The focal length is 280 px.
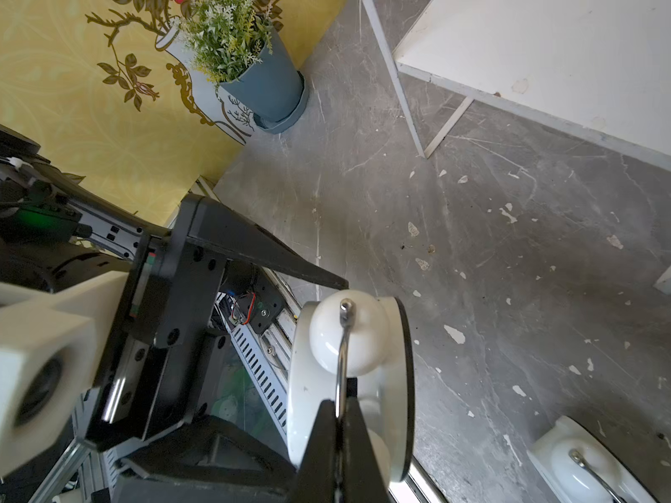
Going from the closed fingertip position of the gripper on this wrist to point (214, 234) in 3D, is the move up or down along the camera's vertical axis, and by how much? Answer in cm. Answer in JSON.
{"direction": "up", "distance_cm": 5.9}

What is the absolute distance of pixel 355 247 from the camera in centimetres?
42.9

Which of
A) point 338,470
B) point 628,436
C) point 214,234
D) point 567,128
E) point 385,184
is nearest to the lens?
point 338,470

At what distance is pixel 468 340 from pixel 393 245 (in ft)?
0.481

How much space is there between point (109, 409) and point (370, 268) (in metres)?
0.321

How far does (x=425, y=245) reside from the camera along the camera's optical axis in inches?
14.99

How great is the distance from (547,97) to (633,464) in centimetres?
29.8

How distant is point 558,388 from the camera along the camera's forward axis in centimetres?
28.1

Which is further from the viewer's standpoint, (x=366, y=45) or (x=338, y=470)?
(x=366, y=45)

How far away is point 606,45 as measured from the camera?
0.198 metres

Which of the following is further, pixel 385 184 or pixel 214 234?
pixel 385 184

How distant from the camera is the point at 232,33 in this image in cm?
45.9

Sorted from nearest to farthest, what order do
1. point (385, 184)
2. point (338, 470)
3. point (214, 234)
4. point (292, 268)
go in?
point (338, 470) < point (214, 234) < point (292, 268) < point (385, 184)

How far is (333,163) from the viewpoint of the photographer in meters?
0.495

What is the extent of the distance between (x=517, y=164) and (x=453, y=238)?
4.53 inches

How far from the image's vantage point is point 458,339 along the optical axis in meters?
0.332

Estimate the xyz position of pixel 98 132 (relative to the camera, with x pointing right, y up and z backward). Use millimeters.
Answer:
(-444, 208, -527)

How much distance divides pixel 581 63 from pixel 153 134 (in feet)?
2.214

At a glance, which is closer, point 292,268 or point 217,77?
point 292,268

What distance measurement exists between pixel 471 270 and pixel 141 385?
336mm

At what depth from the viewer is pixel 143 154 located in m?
0.591

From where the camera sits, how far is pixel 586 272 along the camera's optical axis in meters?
0.296

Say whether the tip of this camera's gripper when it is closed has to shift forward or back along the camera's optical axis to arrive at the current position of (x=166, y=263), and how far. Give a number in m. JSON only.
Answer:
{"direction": "forward", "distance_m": 0.041}

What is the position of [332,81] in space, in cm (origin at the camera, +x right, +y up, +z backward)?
(-0.5, 30.9, -55.4)

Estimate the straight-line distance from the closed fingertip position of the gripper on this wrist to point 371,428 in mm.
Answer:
26

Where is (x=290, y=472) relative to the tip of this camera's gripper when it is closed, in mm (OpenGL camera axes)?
(-23, -54, -49)

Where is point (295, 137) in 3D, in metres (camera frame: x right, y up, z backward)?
(-0.077, 0.210, -0.559)
